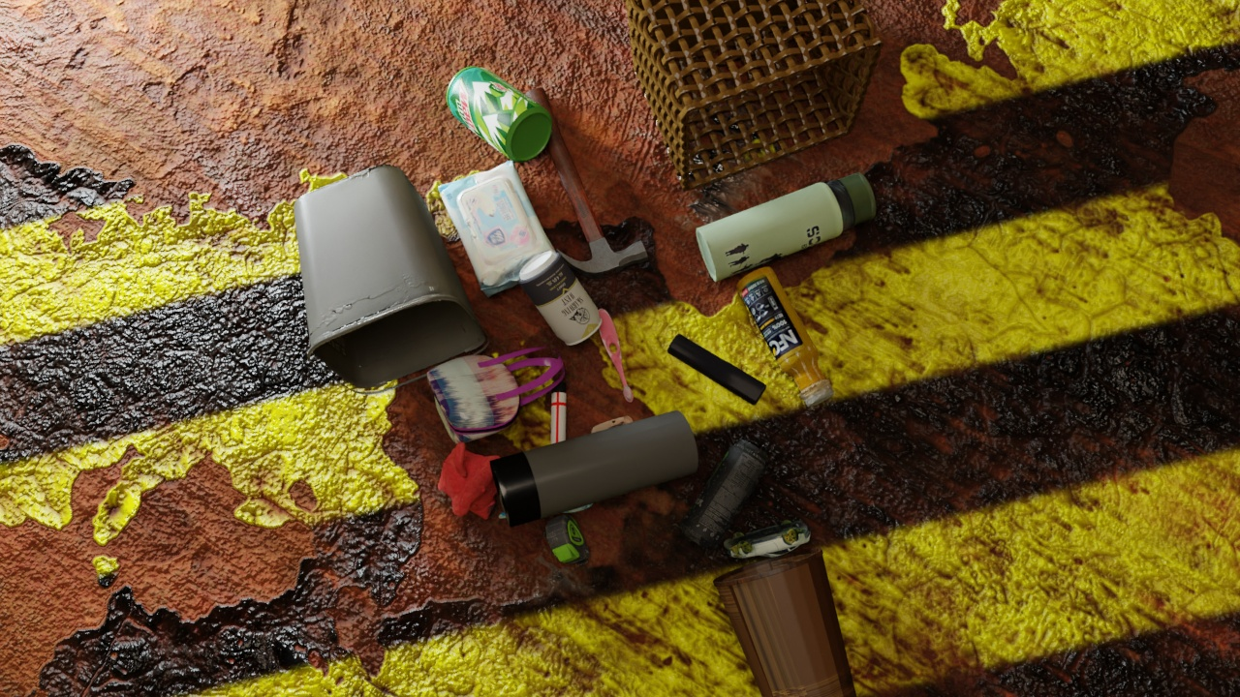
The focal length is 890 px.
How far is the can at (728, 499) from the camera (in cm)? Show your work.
Edges: (756, 445), (694, 543)
True size across the line of sight ≈ 14.3 cm
Apparent size = √((756 - 694)² + (543 - 445)²) = 116 px
Distance = focal length × true size / apparent size = 890 × 14.3 / 116 = 109.7 cm
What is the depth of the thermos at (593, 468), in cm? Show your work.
Edges: (498, 494), (695, 440)
True size across the line of sight ≈ 24.8 cm
Apparent size = √((695 - 498)² + (494 - 440)²) = 204 px
Distance = focal length × true size / apparent size = 890 × 24.8 / 204 = 108.2 cm
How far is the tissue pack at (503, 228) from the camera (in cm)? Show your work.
Edges: (469, 175), (517, 284)
True size across the line of sight ≈ 16.2 cm
Apparent size = √((517 - 469)² + (284 - 175)²) = 119 px
Distance = focal length × true size / apparent size = 890 × 16.2 / 119 = 121.2 cm
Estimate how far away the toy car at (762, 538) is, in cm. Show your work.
Edges: (728, 553), (810, 531)
True size across the line of sight ≈ 10.3 cm
Apparent size = √((810 - 728)² + (553 - 531)²) = 85 px
Distance = focal length × true size / apparent size = 890 × 10.3 / 85 = 107.8 cm
